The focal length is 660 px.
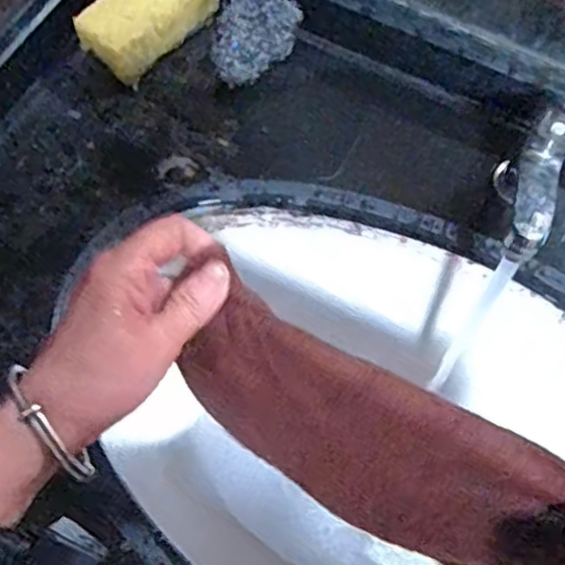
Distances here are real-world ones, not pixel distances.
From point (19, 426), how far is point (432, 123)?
388mm

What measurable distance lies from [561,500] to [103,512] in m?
0.265

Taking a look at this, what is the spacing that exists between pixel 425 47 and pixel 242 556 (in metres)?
0.427

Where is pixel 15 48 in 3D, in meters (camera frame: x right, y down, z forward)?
(-0.200, -0.175, 0.513)

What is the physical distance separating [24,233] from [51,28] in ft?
0.530

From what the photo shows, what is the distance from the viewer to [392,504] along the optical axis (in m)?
0.376

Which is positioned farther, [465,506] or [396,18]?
[396,18]

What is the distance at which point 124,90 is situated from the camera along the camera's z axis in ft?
1.807

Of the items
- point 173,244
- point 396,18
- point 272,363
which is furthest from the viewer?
point 396,18

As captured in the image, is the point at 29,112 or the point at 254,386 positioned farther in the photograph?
the point at 29,112

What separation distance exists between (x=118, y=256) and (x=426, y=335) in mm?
350

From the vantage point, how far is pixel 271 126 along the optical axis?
0.536m

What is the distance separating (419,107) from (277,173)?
12.2cm

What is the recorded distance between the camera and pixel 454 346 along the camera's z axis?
530 millimetres

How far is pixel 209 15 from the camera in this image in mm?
558

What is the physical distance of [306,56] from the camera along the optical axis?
0.538 metres

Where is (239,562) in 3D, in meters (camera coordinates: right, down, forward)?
(-0.034, 0.225, 0.518)

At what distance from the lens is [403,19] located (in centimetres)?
52.5

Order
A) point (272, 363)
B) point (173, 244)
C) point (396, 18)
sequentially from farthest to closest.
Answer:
point (396, 18) → point (272, 363) → point (173, 244)

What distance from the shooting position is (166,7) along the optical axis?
53.1cm

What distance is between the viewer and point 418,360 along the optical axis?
582 mm

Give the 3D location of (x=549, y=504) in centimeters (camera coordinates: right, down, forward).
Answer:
(13.7, 11.4, 33.2)

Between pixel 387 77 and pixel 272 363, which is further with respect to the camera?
pixel 387 77
